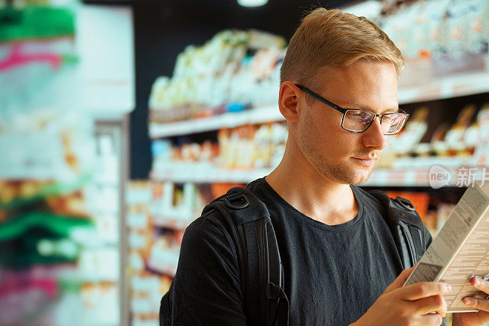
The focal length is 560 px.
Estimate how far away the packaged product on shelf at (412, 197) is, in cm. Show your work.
Edge pixels: (386, 191), (425, 219)
Real size ≈ 25.2 cm
Size in pixels = √((425 - 386)² + (219 - 191)²) = 48 px
Distance = focal length · real size / size in pixels = 560 · 25.2 / 48 = 294.0 cm
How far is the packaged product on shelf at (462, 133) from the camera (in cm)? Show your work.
Edge pixels: (467, 105), (465, 156)
Real size ≈ 24.6 cm
Size in pixels = √((467 - 465)² + (156 - 105)²) = 51 px
Distance = focal length · real size / size in pixels = 560 · 24.6 / 51 = 270.1 cm
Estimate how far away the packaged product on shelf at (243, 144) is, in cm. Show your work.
Edge pixels: (244, 125), (244, 169)
Real size ≈ 31.7 cm
Size in pixels = 169 - 125 = 44 px
Distance = focal length · real size / size in pixels = 560 · 31.7 / 44 = 403.5 cm
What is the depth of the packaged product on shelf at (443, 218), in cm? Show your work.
Edge pixels: (454, 204), (436, 232)
Real size ≈ 16.3 cm
Size in pixels = √((454 - 436)² + (232 - 204)²) = 33 px
Distance = focal length · real size / size in pixels = 560 · 16.3 / 33 = 276.6 cm
